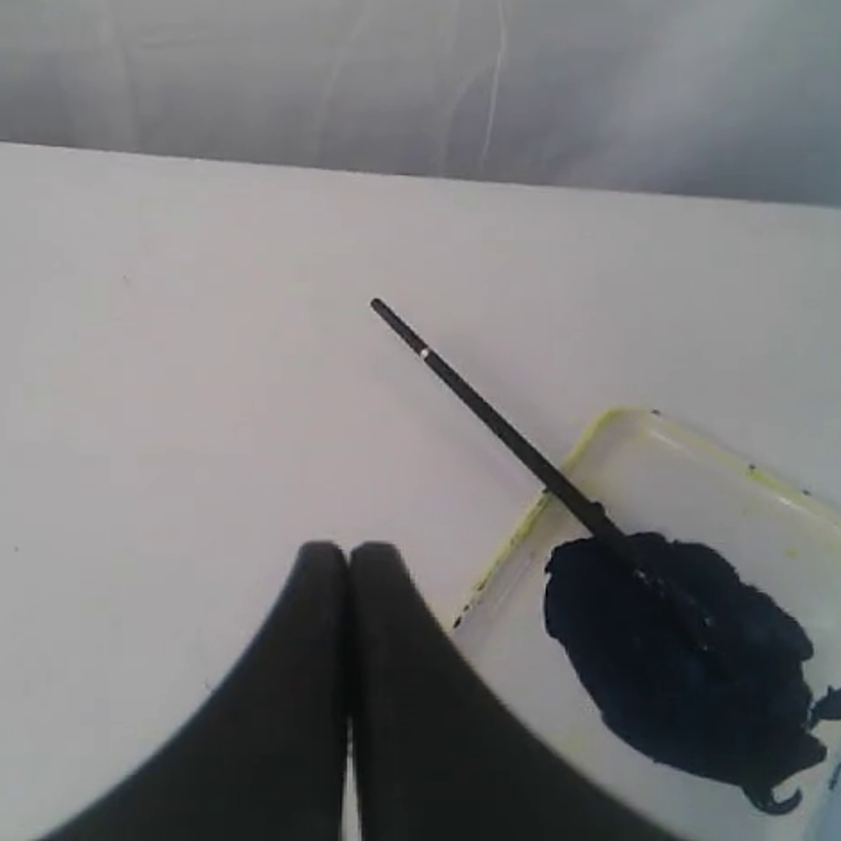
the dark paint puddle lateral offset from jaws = 20.0 cm right
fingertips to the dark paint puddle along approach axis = 26.6 cm
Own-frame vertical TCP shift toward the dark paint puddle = Down
